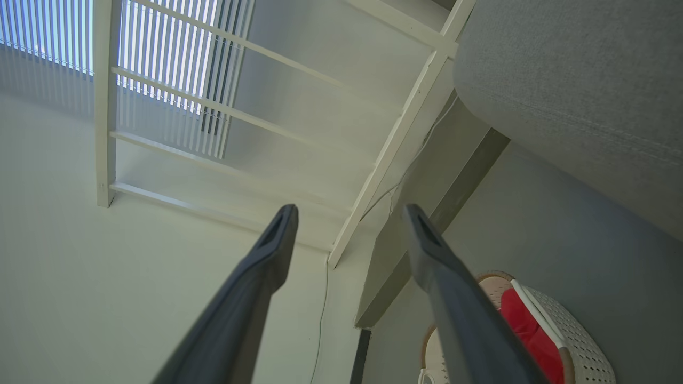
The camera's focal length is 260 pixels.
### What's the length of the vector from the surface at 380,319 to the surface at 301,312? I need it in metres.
0.315 m

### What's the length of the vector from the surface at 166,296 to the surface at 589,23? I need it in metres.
1.170 m

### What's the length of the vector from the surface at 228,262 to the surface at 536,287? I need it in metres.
0.934 m

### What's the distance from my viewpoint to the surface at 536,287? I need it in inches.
19.7 in

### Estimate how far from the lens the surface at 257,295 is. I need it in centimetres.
7.2 cm

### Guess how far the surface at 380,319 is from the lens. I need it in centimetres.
102.8 cm

